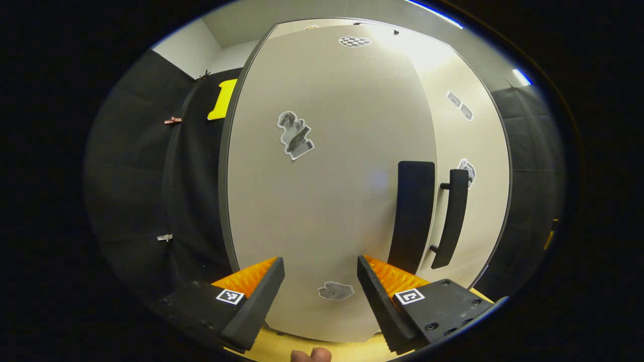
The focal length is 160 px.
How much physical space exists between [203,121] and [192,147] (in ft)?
0.561

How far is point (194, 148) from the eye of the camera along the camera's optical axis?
2.134ft

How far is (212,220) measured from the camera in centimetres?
68.5

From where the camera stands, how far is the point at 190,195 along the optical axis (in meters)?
0.648

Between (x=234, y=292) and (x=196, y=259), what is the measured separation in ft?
3.203

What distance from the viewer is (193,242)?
63.6cm

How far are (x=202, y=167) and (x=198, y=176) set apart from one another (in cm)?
5.9

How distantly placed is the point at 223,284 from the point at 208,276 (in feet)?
3.320

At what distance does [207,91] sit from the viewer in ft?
2.126

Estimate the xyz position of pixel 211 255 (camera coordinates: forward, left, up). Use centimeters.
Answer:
(66.7, 62.4, -46.3)

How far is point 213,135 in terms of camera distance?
2.229 ft

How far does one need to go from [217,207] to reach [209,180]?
0.548 ft

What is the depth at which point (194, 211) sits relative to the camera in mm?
654

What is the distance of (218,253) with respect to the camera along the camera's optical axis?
0.682 m

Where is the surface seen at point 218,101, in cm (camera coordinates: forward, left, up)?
(67.1, 60.0, 53.9)

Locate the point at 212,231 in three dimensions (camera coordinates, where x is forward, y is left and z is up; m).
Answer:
(0.681, 0.583, -0.290)

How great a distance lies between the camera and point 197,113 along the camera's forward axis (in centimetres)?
64.0

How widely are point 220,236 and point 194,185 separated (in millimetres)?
335
